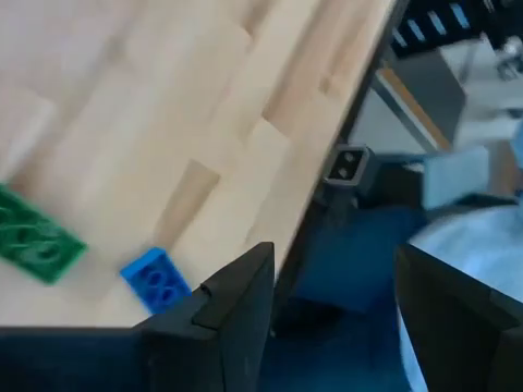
the blue block near <150, 273> from fingertips, gripper axes (cm; positive means right and down and forward) = [-12.5, +8.3, +12.5]
lens-to-small green studded plastic brick near <1, 222> distance (cm) = 20.0
lateral correction for the small green studded plastic brick near <1, 222> (cm; use signs: + is right) = -18.6
